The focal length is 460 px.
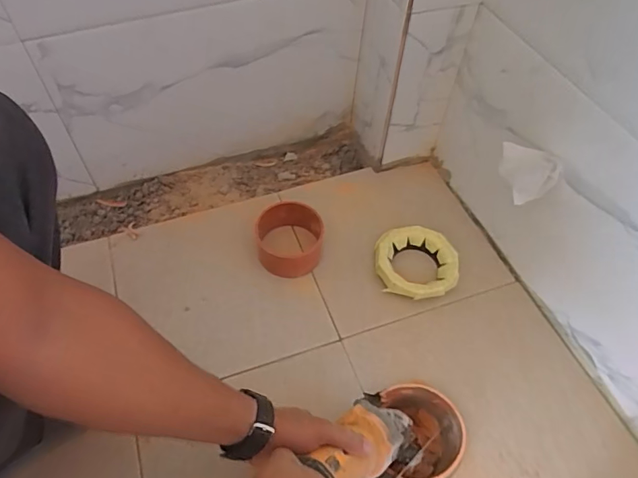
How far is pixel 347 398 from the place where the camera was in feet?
2.072

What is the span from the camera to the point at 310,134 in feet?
2.969

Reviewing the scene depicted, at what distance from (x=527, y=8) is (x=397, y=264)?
15.22 inches

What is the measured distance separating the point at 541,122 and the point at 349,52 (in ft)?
1.074

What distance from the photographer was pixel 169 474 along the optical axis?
556 millimetres

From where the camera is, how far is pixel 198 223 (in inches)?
30.88

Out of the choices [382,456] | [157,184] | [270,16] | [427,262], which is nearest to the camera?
[382,456]

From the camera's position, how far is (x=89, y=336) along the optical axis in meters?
0.336

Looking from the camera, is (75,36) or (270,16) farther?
(270,16)

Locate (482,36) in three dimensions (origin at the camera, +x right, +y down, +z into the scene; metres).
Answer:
(0.225, -0.281, 0.663)

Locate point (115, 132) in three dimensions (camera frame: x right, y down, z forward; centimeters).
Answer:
(-32.6, -17.0, 72.4)

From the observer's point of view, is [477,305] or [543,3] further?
[477,305]

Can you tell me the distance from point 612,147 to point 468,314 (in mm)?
292

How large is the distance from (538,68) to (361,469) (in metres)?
0.512

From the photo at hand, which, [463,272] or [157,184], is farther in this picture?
[157,184]

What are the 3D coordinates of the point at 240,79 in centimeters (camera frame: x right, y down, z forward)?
(-12.7, -25.7, 74.0)

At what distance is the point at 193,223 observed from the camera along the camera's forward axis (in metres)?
0.784

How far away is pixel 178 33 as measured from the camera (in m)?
0.634

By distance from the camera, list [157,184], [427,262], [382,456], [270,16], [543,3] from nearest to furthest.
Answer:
[382,456] < [543,3] < [270,16] < [427,262] < [157,184]

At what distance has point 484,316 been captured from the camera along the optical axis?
2.310 ft

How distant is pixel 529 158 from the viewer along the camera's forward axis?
0.589 meters

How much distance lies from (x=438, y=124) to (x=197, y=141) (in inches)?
16.41

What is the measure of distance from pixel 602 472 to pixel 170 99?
77.9 centimetres
